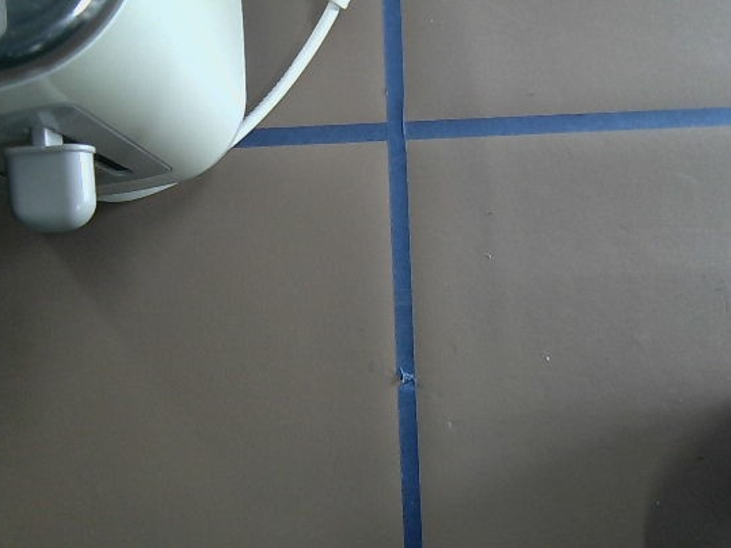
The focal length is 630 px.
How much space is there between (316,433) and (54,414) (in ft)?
0.47

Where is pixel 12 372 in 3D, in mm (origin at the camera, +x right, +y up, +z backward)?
(-192, -53, -339)

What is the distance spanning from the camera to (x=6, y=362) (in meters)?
0.34

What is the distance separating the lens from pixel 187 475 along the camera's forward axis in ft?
1.11

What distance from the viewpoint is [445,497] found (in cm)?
33.8

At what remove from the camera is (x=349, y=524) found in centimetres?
33.8

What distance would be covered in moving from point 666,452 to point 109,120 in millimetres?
315

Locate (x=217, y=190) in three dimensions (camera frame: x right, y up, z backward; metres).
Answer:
(-0.080, 0.045, -0.341)

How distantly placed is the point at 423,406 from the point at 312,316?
0.08 m

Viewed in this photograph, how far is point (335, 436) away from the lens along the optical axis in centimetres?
33.9

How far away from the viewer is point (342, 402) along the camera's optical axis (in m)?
0.34

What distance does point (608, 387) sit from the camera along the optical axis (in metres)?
0.34

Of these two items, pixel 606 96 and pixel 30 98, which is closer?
pixel 30 98

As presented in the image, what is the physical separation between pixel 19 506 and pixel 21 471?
1.9 centimetres

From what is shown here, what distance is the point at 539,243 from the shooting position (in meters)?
0.34

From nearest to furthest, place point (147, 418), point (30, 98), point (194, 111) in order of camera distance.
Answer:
point (30, 98) < point (194, 111) < point (147, 418)

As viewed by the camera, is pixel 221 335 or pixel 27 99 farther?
pixel 221 335

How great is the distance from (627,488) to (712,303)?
110 mm

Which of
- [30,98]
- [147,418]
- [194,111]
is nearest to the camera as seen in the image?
[30,98]

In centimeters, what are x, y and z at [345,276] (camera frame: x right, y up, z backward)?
(-1.1, -0.1, -34.0)

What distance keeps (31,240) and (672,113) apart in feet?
1.15

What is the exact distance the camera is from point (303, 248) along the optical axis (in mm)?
340
